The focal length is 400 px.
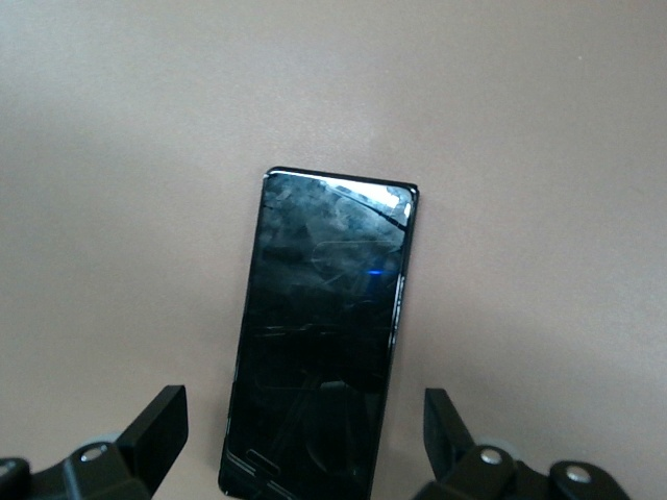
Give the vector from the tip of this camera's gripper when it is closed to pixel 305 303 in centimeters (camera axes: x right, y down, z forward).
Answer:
(-0.3, -3.6, 2.2)

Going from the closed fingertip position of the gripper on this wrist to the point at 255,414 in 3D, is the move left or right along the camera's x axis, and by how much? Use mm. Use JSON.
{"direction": "left", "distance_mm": 27}

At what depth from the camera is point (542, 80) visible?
0.600 feet

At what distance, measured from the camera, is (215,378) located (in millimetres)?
201

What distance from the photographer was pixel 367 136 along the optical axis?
19.2 centimetres

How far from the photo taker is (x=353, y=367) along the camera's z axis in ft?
0.601

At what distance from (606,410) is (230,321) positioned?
180 mm

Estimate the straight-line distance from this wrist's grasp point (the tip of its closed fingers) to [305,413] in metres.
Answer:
0.027

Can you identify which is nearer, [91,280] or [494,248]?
[494,248]

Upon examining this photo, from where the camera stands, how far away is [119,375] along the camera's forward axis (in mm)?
207

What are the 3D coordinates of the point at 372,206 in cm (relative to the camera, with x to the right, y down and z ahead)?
(1.6, -2.0, 18.2)

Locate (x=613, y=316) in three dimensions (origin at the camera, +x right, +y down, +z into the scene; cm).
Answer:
(12.6, 2.9, 18.1)

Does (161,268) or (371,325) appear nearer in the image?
(371,325)

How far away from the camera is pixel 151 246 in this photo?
0.204 meters

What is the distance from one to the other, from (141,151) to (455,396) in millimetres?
196

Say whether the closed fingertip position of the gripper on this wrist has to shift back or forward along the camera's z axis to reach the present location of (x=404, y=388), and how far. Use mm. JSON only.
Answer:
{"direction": "forward", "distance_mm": 28}

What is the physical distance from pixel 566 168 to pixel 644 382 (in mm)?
103

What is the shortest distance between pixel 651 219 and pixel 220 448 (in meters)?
0.231

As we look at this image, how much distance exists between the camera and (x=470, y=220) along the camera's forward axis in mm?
187

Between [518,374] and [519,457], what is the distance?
1.54 inches

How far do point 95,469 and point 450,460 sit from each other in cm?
9.5

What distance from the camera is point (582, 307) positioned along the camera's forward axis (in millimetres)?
182

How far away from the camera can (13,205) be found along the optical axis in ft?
0.696

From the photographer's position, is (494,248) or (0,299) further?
(0,299)

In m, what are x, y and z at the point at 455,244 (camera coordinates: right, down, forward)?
(0.056, -0.004, 0.188)
